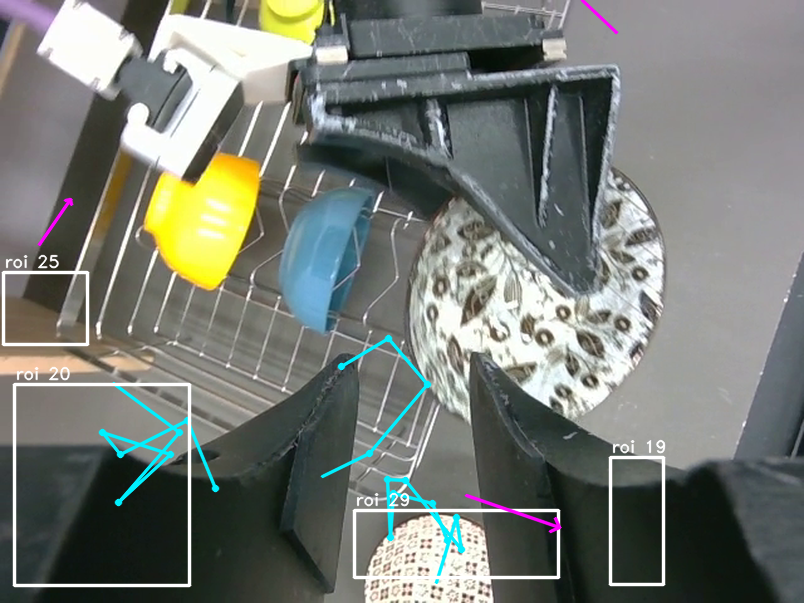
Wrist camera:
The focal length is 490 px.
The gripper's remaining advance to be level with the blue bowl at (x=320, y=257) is sixteen centimetres.
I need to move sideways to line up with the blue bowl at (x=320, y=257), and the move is six centimetres left.
